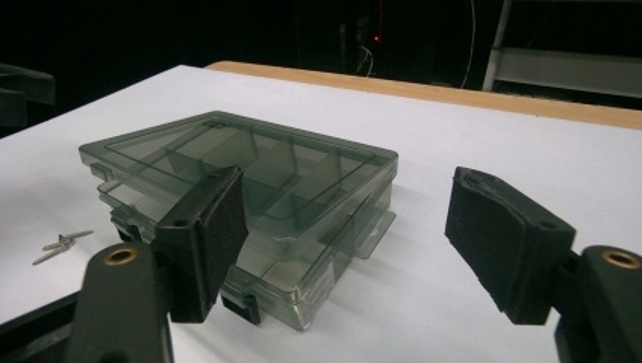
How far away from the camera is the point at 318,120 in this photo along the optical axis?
397mm

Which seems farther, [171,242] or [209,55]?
[209,55]

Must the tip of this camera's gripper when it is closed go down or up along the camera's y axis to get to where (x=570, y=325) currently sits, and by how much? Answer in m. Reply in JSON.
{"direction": "down", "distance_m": 0.021}

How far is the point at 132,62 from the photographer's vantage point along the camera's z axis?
102.1cm

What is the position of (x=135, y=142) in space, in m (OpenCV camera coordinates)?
(-0.147, -0.032, 0.261)

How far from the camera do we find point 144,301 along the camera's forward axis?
0.185 ft

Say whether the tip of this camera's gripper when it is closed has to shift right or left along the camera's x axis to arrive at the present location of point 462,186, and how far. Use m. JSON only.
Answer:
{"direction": "right", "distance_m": 0.032}

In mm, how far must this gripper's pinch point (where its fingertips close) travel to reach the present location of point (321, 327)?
109

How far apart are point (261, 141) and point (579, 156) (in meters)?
0.293

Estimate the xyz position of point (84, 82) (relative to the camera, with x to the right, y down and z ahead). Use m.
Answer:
(-0.665, -0.284, 0.921)

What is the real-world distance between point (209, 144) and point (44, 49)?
86.2 cm

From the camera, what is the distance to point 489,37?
1469mm

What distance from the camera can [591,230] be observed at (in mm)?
230

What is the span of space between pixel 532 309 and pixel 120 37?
119.6 centimetres

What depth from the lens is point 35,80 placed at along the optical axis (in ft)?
0.839

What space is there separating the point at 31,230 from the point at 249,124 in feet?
0.686

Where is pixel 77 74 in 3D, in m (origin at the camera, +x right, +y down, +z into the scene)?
(-0.671, -0.300, 0.905)

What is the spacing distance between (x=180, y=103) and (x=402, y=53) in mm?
1524

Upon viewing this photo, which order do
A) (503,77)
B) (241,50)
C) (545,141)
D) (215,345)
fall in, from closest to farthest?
(215,345)
(545,141)
(241,50)
(503,77)

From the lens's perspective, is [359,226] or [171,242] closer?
[171,242]

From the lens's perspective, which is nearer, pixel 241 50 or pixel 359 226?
pixel 359 226

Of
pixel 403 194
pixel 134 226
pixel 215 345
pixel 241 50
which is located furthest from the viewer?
pixel 241 50

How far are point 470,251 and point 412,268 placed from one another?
13.2 cm

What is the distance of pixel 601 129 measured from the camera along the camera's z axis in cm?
33.1

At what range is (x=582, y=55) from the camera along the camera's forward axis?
130.6 centimetres

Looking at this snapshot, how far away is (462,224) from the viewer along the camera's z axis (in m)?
0.095

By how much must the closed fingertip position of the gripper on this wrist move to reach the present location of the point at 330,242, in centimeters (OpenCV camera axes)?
(-0.3, 2.6, 7.3)
